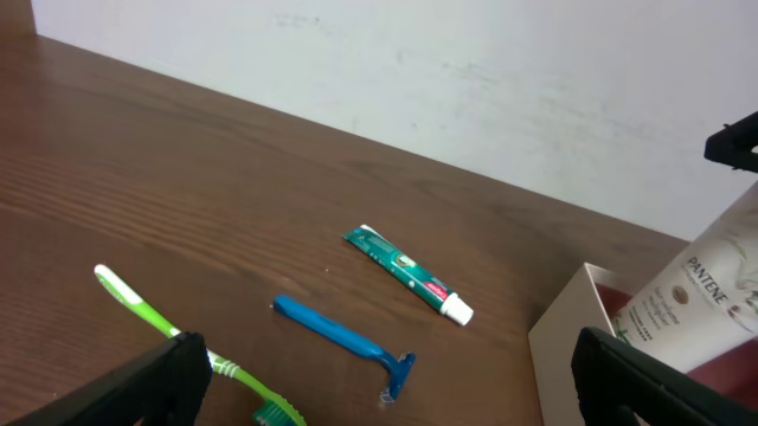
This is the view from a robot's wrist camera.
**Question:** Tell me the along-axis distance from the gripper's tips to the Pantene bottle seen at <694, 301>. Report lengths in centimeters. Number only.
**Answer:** 11.4

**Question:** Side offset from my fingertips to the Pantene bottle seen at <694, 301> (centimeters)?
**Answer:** right 19.0

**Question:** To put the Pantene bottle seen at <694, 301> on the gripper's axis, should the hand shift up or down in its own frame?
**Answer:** down

